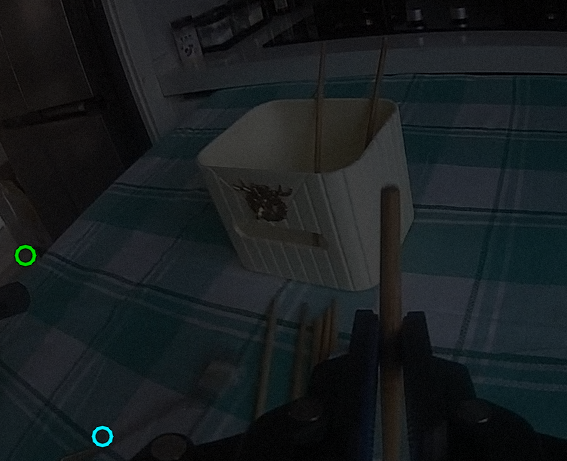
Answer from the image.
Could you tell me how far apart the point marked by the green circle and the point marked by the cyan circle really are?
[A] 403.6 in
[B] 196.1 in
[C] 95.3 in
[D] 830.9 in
[C] 95.3 in
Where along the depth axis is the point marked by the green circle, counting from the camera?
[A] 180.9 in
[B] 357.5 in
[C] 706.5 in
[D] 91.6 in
[D] 91.6 in
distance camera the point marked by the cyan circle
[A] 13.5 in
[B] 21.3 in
[A] 13.5 in
